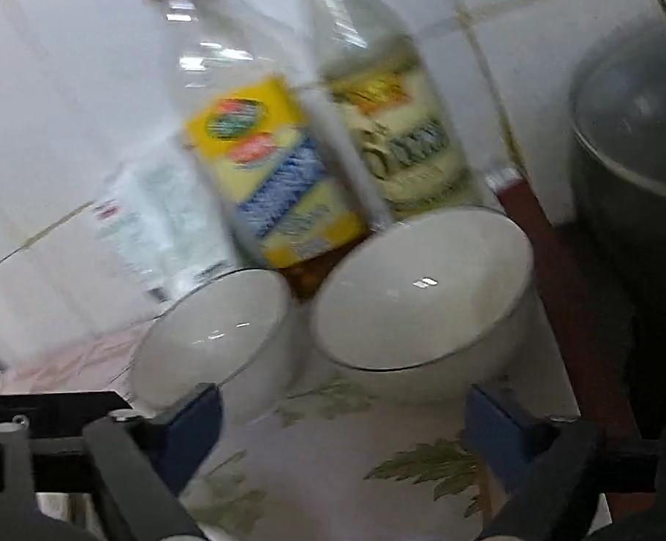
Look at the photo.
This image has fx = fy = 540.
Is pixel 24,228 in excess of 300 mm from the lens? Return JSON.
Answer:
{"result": true}
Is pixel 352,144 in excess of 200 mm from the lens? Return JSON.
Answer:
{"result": true}
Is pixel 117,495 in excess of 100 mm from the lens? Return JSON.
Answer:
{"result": false}
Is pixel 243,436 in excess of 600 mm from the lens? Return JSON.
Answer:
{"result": false}
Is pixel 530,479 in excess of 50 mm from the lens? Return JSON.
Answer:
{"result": true}
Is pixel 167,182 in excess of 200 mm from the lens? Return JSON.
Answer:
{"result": true}
